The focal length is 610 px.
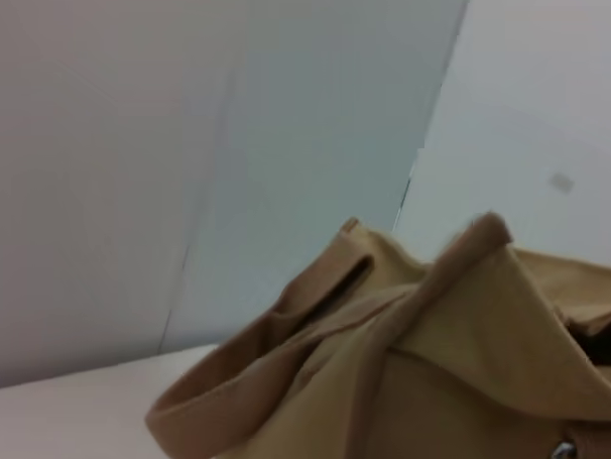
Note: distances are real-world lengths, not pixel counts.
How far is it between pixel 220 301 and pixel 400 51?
35.8cm

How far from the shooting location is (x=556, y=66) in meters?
0.779

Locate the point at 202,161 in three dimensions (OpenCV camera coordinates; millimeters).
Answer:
(-93, -61, 552)

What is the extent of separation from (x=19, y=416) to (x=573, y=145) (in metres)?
0.681

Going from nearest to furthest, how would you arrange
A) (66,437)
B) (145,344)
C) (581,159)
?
1. (66,437)
2. (145,344)
3. (581,159)

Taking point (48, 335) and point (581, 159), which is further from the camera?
point (581, 159)

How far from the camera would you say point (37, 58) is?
1.329 feet

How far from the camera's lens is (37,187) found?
440 mm

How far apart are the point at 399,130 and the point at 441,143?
0.090 metres

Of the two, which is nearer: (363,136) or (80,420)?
(80,420)

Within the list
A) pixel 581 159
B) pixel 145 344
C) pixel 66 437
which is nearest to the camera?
pixel 66 437

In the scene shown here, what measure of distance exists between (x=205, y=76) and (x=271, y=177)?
145 mm

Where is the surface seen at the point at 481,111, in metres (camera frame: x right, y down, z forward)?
(0.234, -0.157, 0.823)

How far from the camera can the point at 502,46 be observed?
80.2cm

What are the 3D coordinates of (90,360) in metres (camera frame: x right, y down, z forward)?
(-0.190, 0.116, 0.545)

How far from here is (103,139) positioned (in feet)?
1.534

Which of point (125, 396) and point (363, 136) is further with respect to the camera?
point (363, 136)

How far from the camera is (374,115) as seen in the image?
28.89 inches

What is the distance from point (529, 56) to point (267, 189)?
0.401 metres

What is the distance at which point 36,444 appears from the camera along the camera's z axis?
0.429m

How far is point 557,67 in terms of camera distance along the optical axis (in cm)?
77.8

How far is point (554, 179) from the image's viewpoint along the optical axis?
0.793 m

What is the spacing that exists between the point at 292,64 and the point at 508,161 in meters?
0.363
